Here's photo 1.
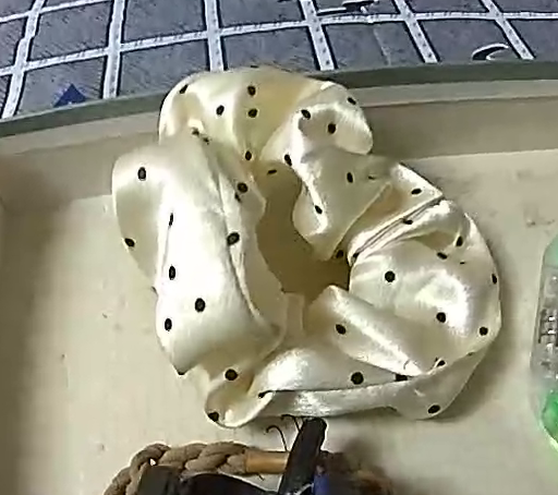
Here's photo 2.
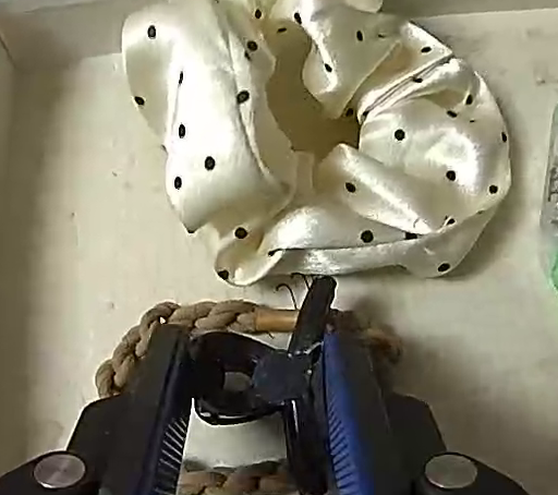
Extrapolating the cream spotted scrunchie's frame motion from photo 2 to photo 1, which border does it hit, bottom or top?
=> Bottom
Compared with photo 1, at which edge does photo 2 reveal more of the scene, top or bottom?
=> Bottom
